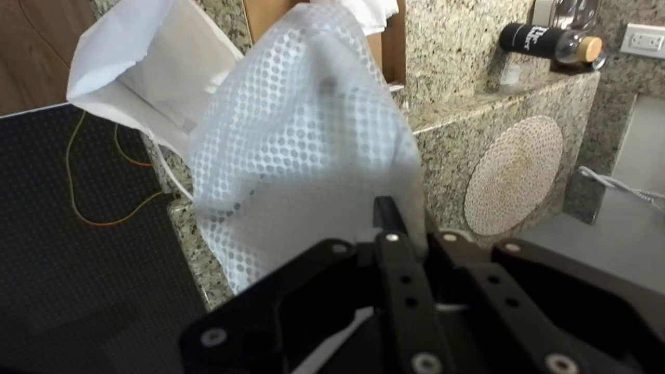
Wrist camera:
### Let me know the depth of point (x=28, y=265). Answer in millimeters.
Somewhere near 1463 mm.

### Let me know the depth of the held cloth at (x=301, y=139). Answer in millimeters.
Somewhere near 181 mm.

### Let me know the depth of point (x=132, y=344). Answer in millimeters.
Somewhere near 1841 mm.

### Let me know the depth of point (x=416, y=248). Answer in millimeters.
Somewhere near 139 mm.

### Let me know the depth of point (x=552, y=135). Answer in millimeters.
Somewhere near 1092 mm.

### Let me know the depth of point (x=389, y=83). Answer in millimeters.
Somewhere near 878 mm.

